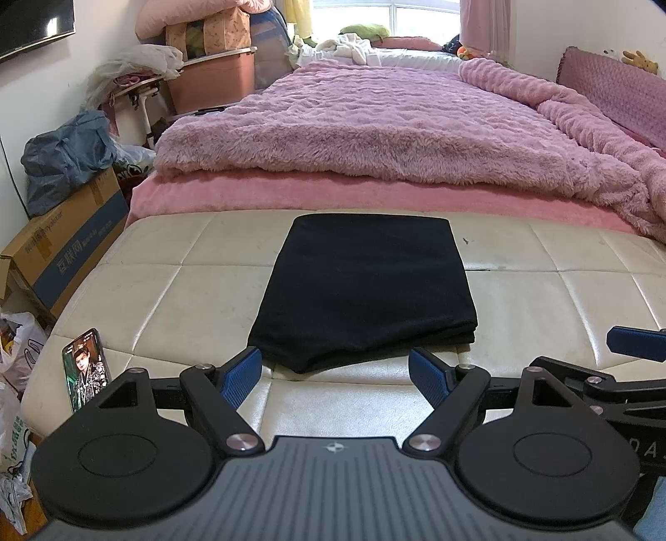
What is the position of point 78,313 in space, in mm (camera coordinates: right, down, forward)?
(-432, 61, 390)

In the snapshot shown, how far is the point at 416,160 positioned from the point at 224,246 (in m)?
0.388

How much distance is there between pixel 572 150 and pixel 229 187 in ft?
2.784

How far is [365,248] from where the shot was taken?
0.414 m

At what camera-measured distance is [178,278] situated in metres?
0.437

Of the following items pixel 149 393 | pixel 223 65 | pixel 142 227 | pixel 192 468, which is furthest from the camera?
pixel 223 65

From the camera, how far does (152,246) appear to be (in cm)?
50.6

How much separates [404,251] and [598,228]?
518mm

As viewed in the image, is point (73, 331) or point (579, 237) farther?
point (579, 237)

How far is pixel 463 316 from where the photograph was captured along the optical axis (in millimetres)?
320

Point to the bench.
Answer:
(166, 291)

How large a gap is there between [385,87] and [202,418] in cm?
144.2

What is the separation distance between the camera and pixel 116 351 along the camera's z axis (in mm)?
337

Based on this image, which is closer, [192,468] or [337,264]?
[192,468]

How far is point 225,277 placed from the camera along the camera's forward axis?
0.433m

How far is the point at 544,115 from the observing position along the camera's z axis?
1042mm

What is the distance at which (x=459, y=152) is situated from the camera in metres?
0.542

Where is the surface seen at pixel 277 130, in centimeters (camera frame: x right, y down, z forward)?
(-11.3, -29.2, 56.3)
